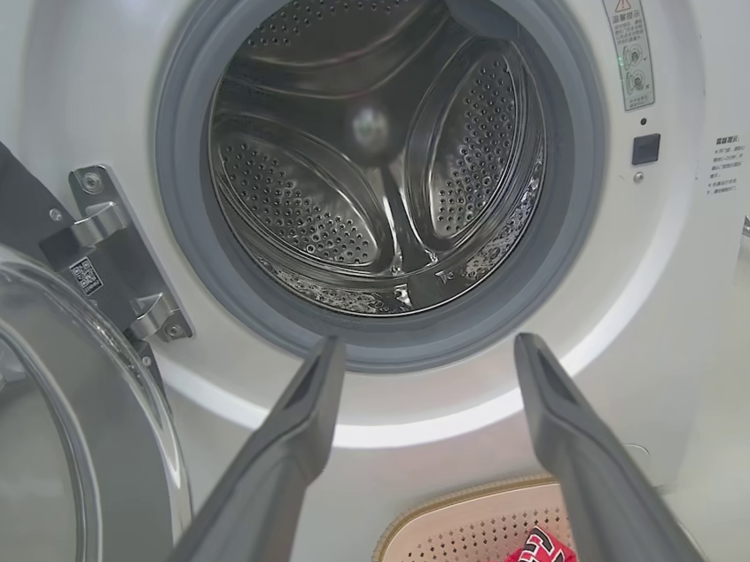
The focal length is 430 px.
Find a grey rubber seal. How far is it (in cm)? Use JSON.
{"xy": [425, 339], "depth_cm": 40.8}
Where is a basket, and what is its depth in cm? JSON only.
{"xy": [464, 530], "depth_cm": 48.8}
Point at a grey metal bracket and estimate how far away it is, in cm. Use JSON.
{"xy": [97, 251], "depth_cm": 28.5}
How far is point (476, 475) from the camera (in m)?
0.48
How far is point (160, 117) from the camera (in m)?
0.29
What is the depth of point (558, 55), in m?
0.30
